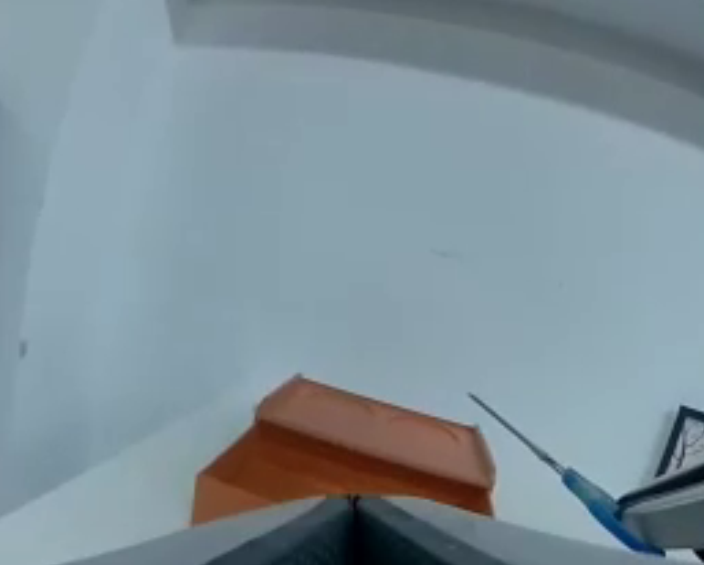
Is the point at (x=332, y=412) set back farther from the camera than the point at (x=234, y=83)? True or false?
false
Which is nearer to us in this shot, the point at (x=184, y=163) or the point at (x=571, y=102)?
the point at (x=571, y=102)
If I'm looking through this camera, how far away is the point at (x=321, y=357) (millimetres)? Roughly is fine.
699 millimeters
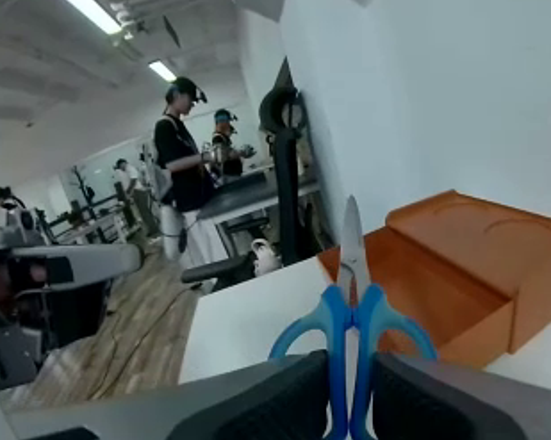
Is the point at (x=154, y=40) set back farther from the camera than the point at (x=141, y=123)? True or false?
false
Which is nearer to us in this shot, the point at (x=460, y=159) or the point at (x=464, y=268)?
the point at (x=464, y=268)
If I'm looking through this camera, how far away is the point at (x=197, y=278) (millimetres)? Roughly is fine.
968 millimeters
